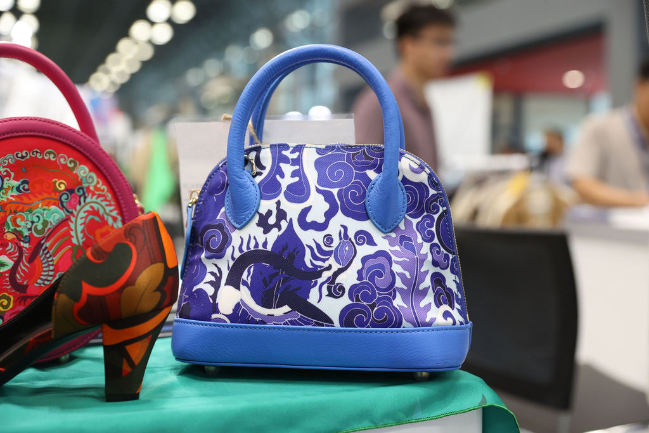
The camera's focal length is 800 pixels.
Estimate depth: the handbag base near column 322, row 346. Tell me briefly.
62.9 cm, roughly.
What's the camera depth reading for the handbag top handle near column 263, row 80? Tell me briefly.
Estimated at 64.0 cm.
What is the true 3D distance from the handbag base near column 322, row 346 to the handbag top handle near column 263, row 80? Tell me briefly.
21.6 cm
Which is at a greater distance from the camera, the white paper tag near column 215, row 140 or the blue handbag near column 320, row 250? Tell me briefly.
The farther one is the white paper tag.
